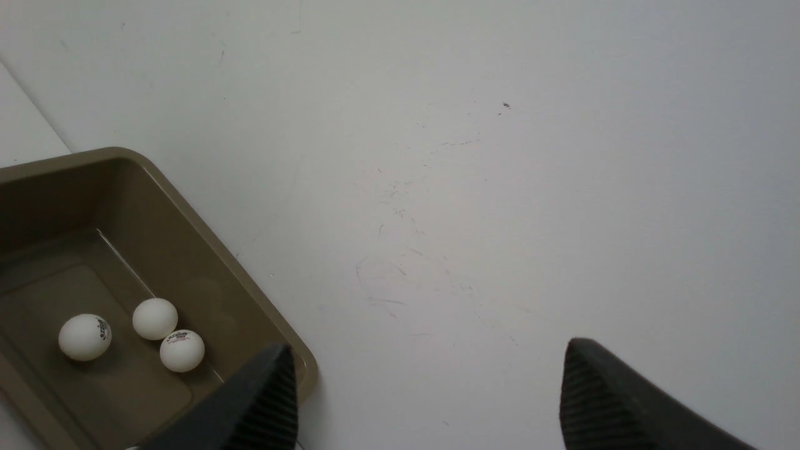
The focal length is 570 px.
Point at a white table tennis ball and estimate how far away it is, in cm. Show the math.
Location: (84, 336)
Edges: (68, 320), (101, 353)
Span in the image = √((101 − 68)² + (353 − 320)²) = 47 px
Real span ≈ 3.8 cm
Depth = focal length × real span ÷ span in the image = 570 × 3.8 ÷ 47 = 46.1 cm
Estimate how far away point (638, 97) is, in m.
0.383
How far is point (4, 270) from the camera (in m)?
0.502
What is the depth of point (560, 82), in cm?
40.0
